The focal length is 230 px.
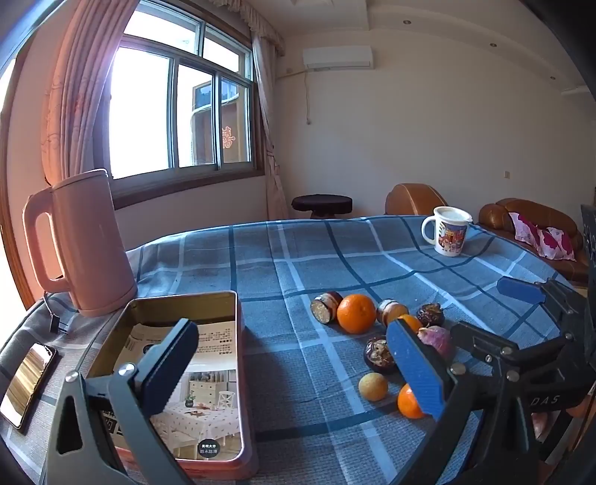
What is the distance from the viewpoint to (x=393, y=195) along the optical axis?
173.2 cm

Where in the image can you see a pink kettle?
(86, 243)

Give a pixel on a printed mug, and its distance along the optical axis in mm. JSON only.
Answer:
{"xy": [449, 231], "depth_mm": 416}

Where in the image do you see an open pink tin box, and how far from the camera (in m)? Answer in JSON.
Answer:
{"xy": [237, 335], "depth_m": 0.192}

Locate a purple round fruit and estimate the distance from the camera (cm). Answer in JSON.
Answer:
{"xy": [436, 340], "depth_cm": 16.3}

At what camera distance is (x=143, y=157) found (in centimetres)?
107.7

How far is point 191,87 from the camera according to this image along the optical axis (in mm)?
1272

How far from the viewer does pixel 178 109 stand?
1229 mm

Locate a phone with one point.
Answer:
[26,384]

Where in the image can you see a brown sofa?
[546, 216]

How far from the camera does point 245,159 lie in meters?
2.207

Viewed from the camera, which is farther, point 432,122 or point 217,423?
point 432,122

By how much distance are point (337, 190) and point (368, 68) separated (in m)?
1.558

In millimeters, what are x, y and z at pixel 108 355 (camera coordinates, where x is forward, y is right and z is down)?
(162, -191, 104)

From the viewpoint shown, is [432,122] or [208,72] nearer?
[208,72]

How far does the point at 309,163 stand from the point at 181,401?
2634mm

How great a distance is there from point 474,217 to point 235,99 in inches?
117.48

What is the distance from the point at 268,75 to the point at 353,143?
1.203 meters

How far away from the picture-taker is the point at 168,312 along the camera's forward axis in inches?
10.10

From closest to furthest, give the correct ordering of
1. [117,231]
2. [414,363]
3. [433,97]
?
[414,363] → [117,231] → [433,97]

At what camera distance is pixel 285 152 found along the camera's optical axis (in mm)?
2507

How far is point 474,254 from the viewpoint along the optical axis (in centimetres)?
41.3

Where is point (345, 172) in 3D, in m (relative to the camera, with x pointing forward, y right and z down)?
(2.404, 0.614, -0.932)
